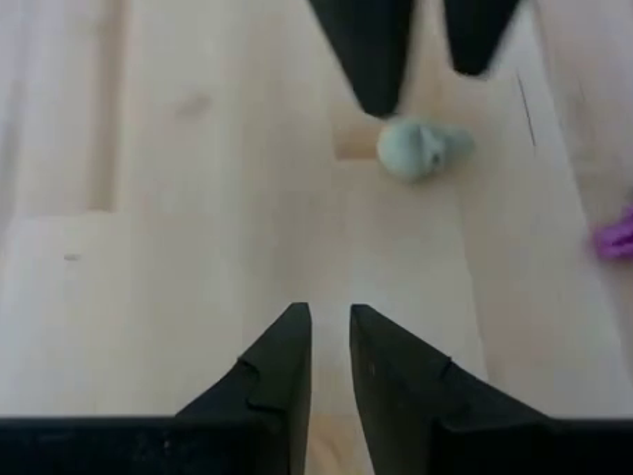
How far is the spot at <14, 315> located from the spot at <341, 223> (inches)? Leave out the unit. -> 4.9
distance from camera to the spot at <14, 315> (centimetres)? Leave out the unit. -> 15.7
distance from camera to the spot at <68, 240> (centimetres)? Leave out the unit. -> 16.6
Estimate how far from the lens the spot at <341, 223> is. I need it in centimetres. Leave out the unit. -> 16.9
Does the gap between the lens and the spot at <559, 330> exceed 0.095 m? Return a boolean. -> true
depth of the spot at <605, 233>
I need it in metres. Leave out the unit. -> 0.161
